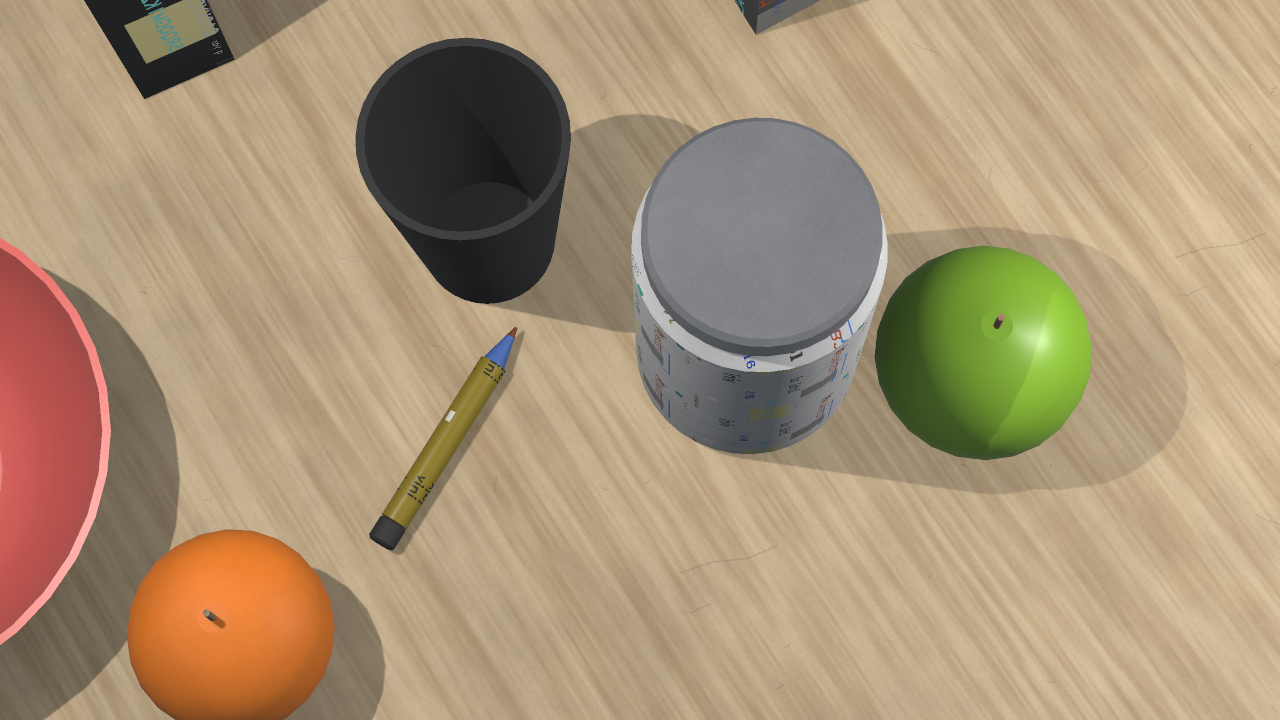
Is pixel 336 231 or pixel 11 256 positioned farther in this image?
pixel 336 231

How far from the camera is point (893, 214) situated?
83.9 centimetres

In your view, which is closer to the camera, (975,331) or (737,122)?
(737,122)

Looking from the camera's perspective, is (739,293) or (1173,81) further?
(1173,81)

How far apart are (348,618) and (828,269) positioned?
0.238 m

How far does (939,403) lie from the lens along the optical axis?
76.0 cm

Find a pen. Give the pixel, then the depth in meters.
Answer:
[442,445], 0.806 meters

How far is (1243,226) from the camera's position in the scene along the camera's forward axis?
83.6cm

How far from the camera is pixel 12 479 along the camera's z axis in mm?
811

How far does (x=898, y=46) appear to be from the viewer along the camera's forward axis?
2.814 ft

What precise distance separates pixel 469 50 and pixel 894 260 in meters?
0.192

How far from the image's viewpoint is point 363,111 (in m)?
0.736

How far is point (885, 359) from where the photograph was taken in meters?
0.776

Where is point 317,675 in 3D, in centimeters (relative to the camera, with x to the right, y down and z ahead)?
(-11.2, 11.0, 75.7)

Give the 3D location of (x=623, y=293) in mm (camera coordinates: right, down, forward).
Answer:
(-6, -25, 832)

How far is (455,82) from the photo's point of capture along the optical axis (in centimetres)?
76.5

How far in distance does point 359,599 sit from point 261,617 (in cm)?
7.0

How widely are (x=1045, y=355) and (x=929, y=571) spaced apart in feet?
0.325
